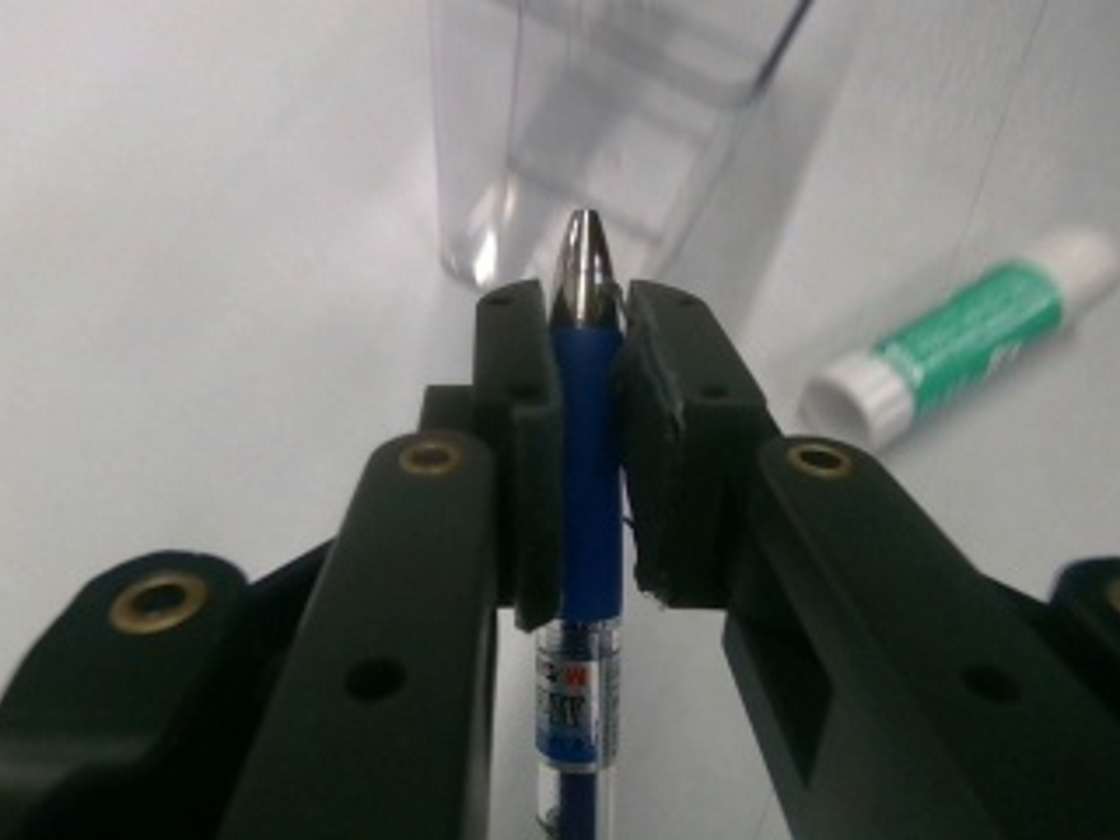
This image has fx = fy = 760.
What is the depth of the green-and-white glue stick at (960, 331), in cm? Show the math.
Real size ≈ 2.2 cm
Endpoints: (942, 304), (988, 374)
Apparent size = √((988 - 942)² + (374 - 304)²) = 84 px
Distance = focal length × real size / apparent size = 760 × 2.2 / 84 = 19.9 cm
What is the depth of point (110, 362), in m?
0.20
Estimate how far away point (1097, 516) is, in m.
0.21
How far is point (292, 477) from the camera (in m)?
0.20
